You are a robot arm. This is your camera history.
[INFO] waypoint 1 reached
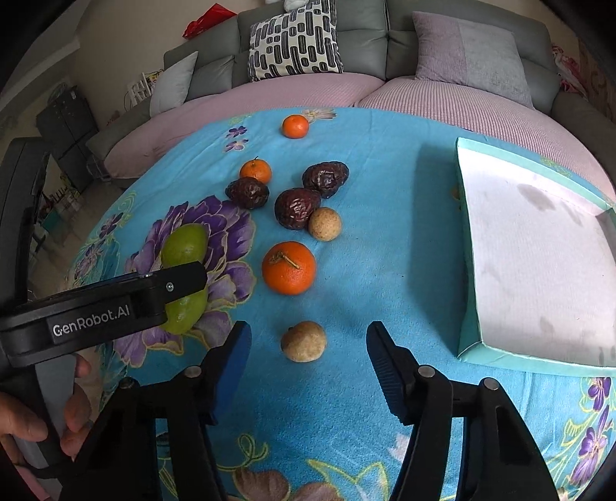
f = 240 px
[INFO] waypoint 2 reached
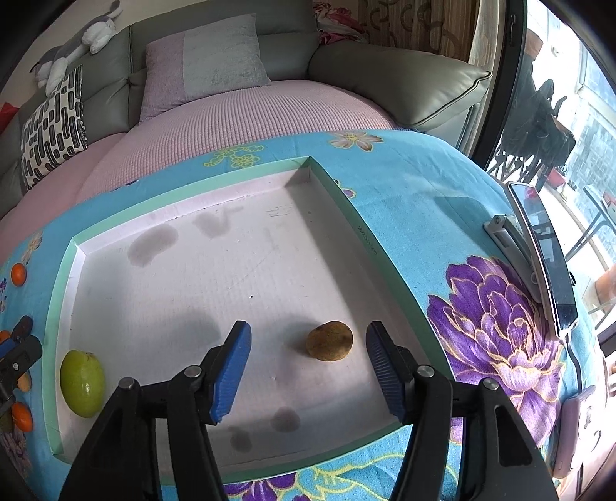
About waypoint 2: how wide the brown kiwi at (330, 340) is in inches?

Around 1.0 inches, I'd say.

